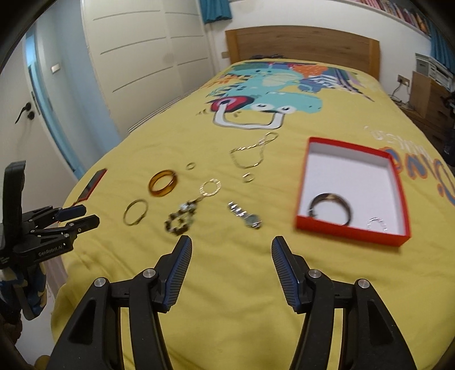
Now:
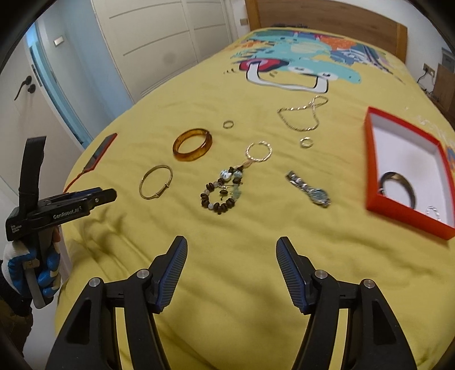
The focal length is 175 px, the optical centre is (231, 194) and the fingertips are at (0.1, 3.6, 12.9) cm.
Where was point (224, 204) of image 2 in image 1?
[180, 228]
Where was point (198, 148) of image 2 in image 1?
[166, 186]
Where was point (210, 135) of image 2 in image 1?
[175, 176]
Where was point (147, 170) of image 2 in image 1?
[129, 203]
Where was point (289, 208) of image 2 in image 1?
[227, 231]
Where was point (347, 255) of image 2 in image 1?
[269, 265]
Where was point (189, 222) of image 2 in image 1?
[157, 242]
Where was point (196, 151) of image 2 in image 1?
[165, 189]
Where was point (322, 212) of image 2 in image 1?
[253, 233]
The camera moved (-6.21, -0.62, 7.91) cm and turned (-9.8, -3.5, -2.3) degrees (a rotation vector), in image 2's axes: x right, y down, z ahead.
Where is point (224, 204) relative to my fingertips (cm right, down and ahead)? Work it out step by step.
Same point in image 1: (180, 228)
Lens distortion: too large to triangulate
Depth ≈ 22.4 cm
Right of the camera = (x - centre x) × depth / focal length = (224 - 231) × 22.4 / 175 = -0.9 cm
Down from the camera = (y - centre y) × depth / focal length = (204 - 194) × 22.4 / 175 = 1.3 cm
Offset = (right, down, depth) - fingertips = (-0.9, 1.3, 22.4) - (0.1, 3.6, 12.9) = (-1.0, -2.3, 9.5) cm
Is that point where the fingertips would close? no
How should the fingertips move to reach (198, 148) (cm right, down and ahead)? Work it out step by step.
Same point in image 1: (166, 186)
Lens distortion: too large to triangulate
Depth ≈ 28.0 cm
Right of the camera ≈ -5.6 cm
Down from the camera ≈ -7.7 cm
Offset = (right, down, depth) - fingertips = (-5.6, -7.7, 28.0) - (0.1, 3.6, 12.9) = (-5.7, -11.3, 15.1) cm
Is that point where the fingertips would close? no
